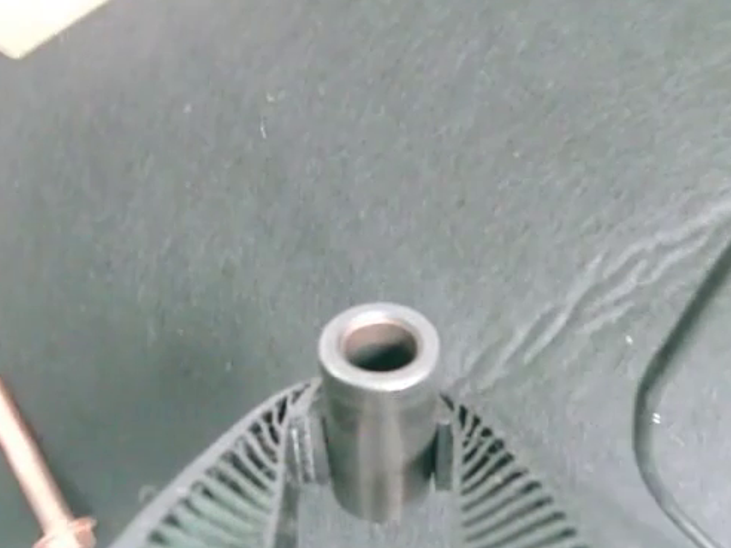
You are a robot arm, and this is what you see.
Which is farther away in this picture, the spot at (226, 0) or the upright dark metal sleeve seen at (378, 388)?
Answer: The spot at (226, 0)
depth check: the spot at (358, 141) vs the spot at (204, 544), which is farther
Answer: The spot at (358, 141)
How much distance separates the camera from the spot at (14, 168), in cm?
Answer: 25.8 centimeters
